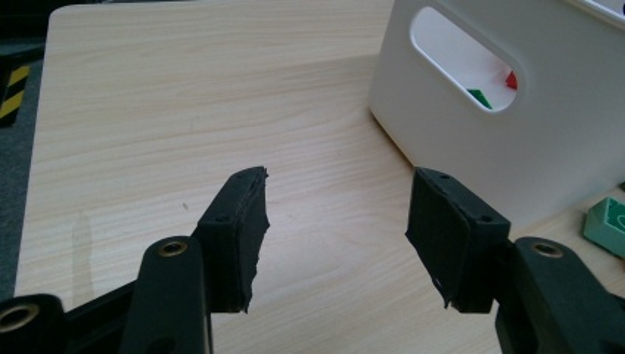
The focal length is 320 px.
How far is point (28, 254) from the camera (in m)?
0.180
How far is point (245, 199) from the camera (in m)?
0.084
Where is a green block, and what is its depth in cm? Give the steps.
Position in the image: (605, 226)
Endpoints: (604, 199), (604, 248)
Apparent size = 248 − 199 = 49 px
Actual size ≈ 3.6 cm
Distance = focal length × actual size ÷ apparent size = 320 × 3.6 ÷ 49 = 23.5 cm
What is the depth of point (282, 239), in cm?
20.6
